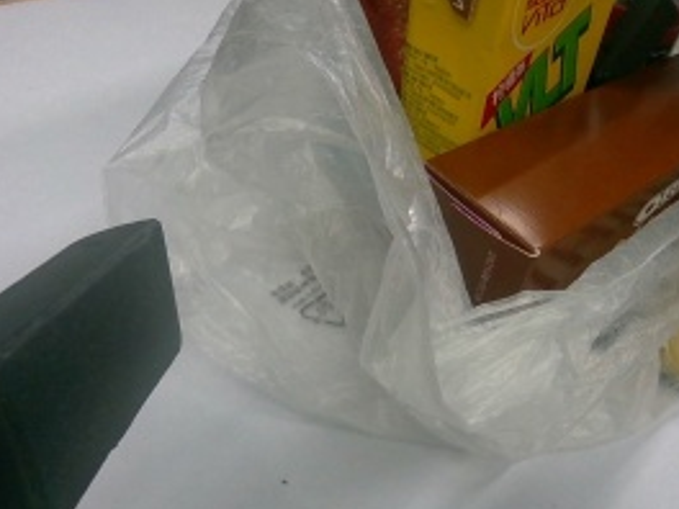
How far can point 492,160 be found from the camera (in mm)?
175

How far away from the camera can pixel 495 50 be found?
17.1 centimetres

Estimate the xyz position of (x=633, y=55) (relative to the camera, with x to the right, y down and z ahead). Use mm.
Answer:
(121, -82, 216)

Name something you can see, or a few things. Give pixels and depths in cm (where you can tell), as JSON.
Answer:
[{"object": "yellow drink carton", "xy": [507, 37], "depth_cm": 17.0}, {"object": "clear plastic bag", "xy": [289, 245]}, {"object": "brown biscuit box", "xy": [610, 168], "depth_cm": 17.5}]

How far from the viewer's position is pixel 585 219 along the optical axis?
15.8 centimetres

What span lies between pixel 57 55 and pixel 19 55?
19 mm

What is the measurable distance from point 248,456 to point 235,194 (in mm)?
90

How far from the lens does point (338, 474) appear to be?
15.9 centimetres

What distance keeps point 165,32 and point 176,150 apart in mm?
201

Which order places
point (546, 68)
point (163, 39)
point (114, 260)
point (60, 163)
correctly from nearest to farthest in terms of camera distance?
1. point (114, 260)
2. point (546, 68)
3. point (60, 163)
4. point (163, 39)

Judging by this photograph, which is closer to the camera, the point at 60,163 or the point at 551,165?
the point at 551,165

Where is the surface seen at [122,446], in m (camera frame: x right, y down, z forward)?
(-0.061, 0.055, 0.167)

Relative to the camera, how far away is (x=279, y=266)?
0.21 m

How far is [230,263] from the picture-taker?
0.20 meters

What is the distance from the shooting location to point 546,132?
0.617 ft

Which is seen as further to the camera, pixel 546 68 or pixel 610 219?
pixel 546 68

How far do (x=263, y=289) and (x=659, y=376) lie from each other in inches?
5.35

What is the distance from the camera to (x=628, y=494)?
151mm
